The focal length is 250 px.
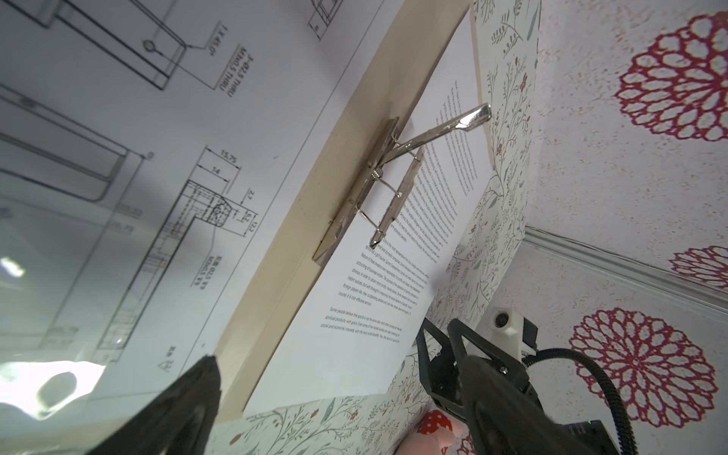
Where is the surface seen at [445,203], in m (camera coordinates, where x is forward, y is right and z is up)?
(0.268, 0.108, 0.022)

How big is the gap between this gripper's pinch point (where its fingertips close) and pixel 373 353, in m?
0.200

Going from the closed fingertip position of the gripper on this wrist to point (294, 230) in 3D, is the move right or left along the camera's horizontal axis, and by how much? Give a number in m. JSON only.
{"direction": "left", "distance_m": 0.027}

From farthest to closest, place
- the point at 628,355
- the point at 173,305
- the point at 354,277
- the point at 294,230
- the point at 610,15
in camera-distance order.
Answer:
1. the point at 628,355
2. the point at 610,15
3. the point at 354,277
4. the point at 294,230
5. the point at 173,305

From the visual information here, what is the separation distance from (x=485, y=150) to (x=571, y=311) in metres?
0.575

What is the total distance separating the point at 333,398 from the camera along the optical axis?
24.9 centimetres

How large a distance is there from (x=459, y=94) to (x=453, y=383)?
0.295 meters

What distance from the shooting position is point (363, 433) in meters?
0.343

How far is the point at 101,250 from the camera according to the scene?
8.9cm

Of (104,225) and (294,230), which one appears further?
(294,230)

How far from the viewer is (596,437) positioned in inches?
9.45

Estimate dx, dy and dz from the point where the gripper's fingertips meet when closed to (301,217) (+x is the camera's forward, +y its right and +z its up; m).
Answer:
(0.049, -0.022, 0.055)

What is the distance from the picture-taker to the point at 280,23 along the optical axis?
10.3 cm

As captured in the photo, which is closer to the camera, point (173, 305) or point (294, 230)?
point (173, 305)

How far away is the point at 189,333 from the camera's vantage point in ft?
0.400

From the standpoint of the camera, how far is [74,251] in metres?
0.085

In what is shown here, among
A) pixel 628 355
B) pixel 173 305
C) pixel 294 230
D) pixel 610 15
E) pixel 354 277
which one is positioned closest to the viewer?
pixel 173 305

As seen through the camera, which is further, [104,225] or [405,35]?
[405,35]

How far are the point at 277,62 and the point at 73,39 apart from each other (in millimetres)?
62

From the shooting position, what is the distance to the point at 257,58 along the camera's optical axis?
102mm

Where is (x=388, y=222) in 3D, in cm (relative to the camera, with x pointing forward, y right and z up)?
(16.4, 2.9, 0.2)

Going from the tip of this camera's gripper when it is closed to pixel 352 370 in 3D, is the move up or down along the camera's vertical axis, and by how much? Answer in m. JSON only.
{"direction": "down", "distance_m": 0.085}

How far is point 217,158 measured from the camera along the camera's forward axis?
0.105m

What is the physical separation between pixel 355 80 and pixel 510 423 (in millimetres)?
144

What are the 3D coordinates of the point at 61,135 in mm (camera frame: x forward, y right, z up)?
(74, -83, 25)

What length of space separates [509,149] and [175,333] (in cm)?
42.0

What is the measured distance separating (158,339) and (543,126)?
58.0 cm
